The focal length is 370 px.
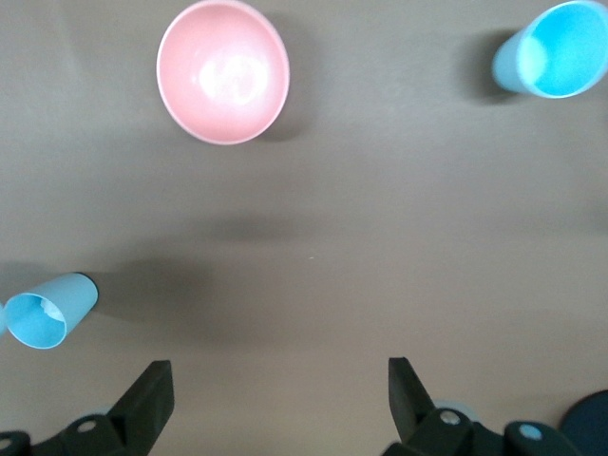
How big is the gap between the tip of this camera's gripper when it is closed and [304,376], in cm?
39.9

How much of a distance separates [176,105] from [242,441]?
50.7 cm

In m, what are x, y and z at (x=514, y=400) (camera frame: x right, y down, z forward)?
(0.296, 0.243, 0.518)

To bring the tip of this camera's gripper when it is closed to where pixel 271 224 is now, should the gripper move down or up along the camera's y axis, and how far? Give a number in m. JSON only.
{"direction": "up", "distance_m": 0.066}

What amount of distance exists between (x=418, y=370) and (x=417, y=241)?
0.193 meters

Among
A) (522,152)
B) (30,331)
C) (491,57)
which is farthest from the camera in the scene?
(30,331)

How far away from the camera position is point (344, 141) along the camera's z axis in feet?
1.398

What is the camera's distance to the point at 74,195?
0.472 meters

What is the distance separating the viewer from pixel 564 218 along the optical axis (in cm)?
43.4

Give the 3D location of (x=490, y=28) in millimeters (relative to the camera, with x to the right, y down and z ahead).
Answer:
(192, -210, 380)

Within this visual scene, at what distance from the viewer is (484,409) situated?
52.7 centimetres

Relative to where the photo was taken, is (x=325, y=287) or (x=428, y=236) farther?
(x=325, y=287)

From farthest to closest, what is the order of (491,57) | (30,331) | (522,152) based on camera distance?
(30,331)
(522,152)
(491,57)

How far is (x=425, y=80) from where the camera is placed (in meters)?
0.400

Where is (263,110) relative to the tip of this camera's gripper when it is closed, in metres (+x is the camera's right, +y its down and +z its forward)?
(-0.036, -0.189, 0.235)

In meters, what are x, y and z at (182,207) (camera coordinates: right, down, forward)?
(-0.157, -0.028, 0.466)

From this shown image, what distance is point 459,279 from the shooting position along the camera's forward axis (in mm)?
467

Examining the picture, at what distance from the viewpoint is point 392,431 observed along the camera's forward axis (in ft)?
1.809

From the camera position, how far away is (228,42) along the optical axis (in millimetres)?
385

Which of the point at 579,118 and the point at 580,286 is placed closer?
the point at 579,118

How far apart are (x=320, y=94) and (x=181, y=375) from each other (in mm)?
445

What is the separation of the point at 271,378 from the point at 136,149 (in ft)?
1.196

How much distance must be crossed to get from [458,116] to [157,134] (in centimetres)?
35.1

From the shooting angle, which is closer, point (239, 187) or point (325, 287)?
point (239, 187)

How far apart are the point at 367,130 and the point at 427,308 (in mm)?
243

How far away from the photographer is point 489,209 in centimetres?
43.7

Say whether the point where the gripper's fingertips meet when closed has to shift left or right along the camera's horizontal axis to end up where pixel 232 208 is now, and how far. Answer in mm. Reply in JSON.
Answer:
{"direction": "left", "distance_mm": 82}
